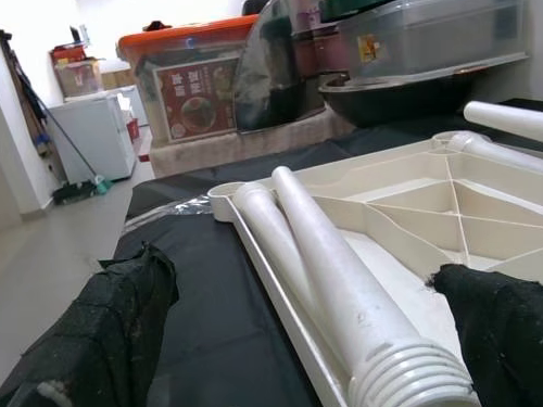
- Given 70 cm, is the point at (406,271) nearer the camera than that? (yes/no)
- Yes.
- Need to know how much deeper the point at (345,255) is than the point at (408,364). (Unit: centimetres) Answer in a sentence.
- Seen from the camera, the point at (345,255) lies further off than the point at (408,364) by about 11.6 cm.
- What's the range from the camera to the point at (301,64), in centimetres? Answer in a sentence.
- The estimated depth of the point at (301,64) from the camera is 123.8 cm.
- depth of the point at (240,266)
(Unit: centimetres) Answer in a sentence.
- The distance between the lens and the point at (240,266) is 43.5 cm.
- How far into the scene is the point at (288,369), counting from the camera, in centimetres? Answer in a sentence.
- The distance from the camera to the point at (288,369) is 28.5 cm.
- distance camera the point at (510,378)
(Unit: centimetres) Answer in a sentence.
- From where the picture was taken, the point at (510,378) is about 7.5 cm away.
- How far does the point at (288,369) sit from the point at (406,271), in centimetres? Reply in plain English.
- Straight-line distance, the point at (406,271) to the point at (288,369): 13.5 cm.
